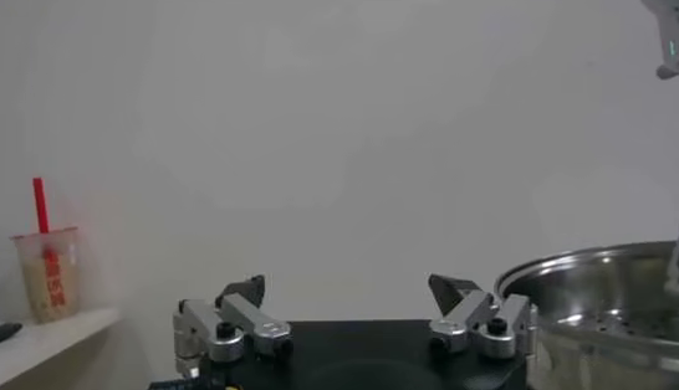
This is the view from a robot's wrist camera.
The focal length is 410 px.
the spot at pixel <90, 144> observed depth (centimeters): 67.6
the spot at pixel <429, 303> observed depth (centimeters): 64.5
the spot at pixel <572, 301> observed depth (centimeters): 45.6
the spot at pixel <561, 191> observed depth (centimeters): 62.7
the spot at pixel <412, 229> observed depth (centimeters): 64.4
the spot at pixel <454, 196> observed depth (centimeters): 63.8
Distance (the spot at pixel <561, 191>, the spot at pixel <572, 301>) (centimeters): 22.4
